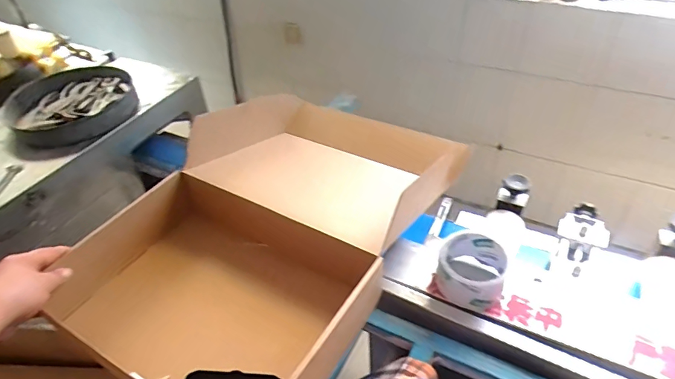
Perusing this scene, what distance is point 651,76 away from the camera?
1.46 meters

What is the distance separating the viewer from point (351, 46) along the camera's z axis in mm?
2439

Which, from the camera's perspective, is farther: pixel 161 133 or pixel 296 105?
pixel 161 133

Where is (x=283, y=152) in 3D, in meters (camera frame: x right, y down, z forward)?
(-0.096, -0.065, 0.793)

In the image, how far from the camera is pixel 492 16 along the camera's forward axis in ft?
5.10

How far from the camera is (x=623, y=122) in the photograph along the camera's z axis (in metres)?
1.58

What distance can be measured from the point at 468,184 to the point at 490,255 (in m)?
1.37

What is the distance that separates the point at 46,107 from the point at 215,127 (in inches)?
39.45

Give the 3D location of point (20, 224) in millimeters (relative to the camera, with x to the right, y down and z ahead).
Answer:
(-784, 86, 1107)

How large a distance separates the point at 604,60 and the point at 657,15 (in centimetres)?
18.4

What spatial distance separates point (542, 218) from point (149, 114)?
155.6cm

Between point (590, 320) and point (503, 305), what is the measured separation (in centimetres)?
10.0

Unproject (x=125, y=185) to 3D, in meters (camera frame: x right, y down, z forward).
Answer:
(-0.652, -0.012, 1.380)

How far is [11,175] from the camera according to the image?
1132 millimetres

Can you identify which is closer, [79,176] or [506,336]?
[506,336]

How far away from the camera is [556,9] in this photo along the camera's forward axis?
1.46 metres

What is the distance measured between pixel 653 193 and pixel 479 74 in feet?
2.54

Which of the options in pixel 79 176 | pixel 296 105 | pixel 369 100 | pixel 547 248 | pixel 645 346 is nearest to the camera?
pixel 645 346

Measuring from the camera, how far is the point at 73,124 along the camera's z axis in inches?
47.84

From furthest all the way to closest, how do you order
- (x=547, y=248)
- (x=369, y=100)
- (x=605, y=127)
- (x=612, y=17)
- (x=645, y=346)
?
(x=369, y=100) > (x=605, y=127) > (x=612, y=17) > (x=547, y=248) > (x=645, y=346)

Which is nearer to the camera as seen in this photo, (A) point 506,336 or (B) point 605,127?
(A) point 506,336

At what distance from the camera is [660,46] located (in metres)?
1.40

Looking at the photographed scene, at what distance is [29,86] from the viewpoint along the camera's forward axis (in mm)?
1435
